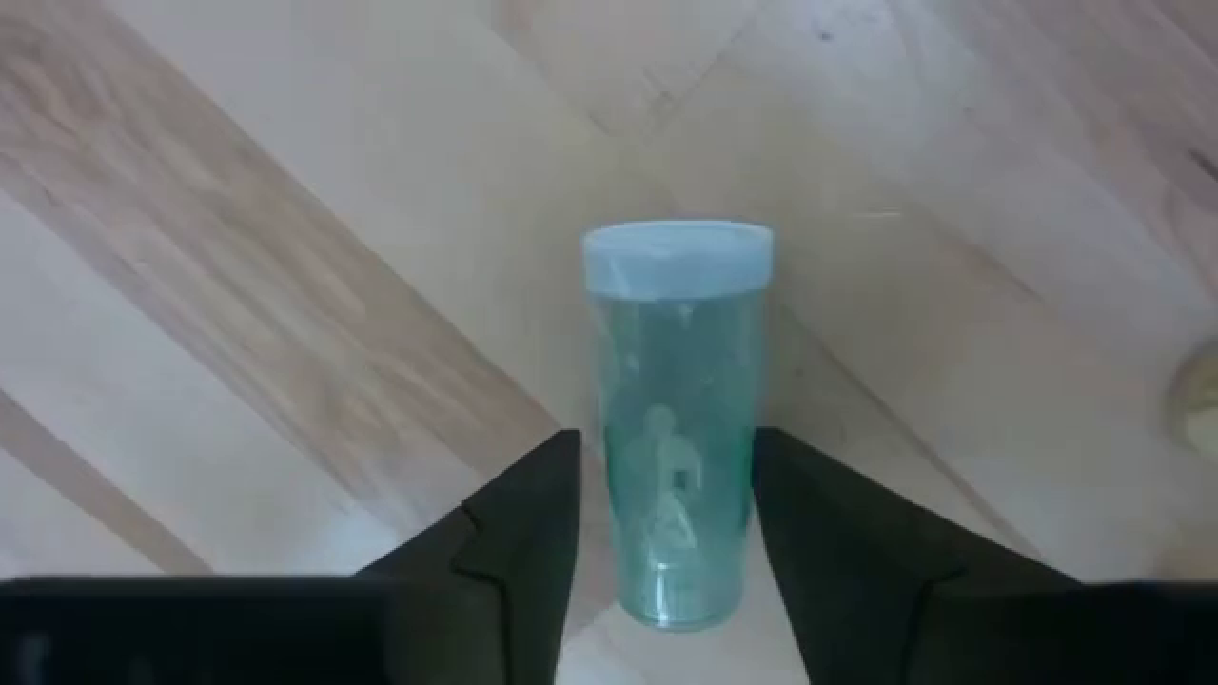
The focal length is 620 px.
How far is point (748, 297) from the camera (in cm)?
9.1
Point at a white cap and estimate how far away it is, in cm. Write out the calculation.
Pixel: (653, 259)
Opposite edges: (585, 260), (771, 260)
Span in the image = 771 − 585 = 186 px
Real span ≈ 2.8 cm
Depth = focal length × real span ÷ span in the image = 620 × 2.8 ÷ 186 = 9.3 cm
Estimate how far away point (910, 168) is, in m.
0.090
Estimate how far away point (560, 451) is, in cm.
9.4
